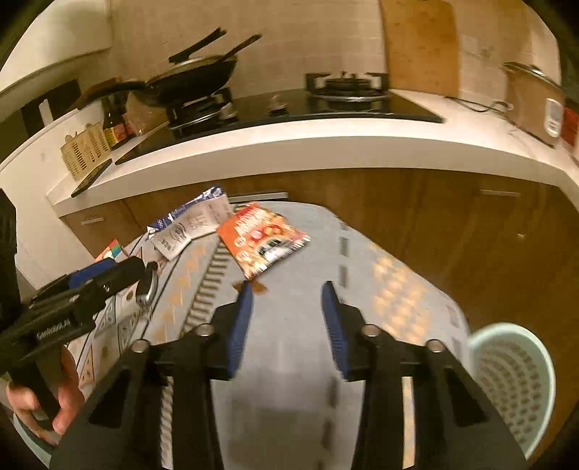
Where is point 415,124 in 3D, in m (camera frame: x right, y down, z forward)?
(0.208, -0.182, 0.288)

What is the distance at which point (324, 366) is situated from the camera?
17.1 centimetres

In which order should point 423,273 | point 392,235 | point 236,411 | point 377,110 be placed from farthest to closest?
point 423,273
point 392,235
point 377,110
point 236,411

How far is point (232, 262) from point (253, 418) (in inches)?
7.37

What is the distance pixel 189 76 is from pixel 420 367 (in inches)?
23.08

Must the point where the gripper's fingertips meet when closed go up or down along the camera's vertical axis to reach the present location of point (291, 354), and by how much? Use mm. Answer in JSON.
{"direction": "down", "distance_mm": 74}

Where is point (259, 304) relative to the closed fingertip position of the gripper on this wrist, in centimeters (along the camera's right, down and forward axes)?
(-3.2, 3.7, 10.1)

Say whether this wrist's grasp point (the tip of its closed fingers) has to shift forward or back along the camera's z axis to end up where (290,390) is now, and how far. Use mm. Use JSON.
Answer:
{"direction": "forward", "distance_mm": 31}

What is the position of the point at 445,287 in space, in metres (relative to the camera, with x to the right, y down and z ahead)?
(0.453, 0.150, 0.516)

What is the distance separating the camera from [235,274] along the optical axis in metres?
0.264

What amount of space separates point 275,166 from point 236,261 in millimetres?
143

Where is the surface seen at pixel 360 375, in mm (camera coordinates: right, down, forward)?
(25, 49, 64)

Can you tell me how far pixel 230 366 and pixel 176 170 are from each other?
1.102 ft

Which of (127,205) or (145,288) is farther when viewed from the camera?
(127,205)

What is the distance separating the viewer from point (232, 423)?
0.463ft

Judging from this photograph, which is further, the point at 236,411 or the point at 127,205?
the point at 127,205

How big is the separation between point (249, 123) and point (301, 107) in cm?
11.8

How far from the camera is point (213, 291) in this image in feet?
0.825

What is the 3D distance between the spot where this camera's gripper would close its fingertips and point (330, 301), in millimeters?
31

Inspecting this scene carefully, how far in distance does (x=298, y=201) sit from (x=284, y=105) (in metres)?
0.184

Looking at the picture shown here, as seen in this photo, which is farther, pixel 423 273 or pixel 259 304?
pixel 423 273

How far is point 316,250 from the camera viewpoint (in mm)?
265

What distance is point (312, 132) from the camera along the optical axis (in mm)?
285

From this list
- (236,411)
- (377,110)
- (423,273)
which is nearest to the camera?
(236,411)

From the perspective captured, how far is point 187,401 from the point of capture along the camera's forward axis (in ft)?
0.148

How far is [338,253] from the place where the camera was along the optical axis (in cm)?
25.3

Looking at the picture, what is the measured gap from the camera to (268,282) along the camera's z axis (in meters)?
0.247
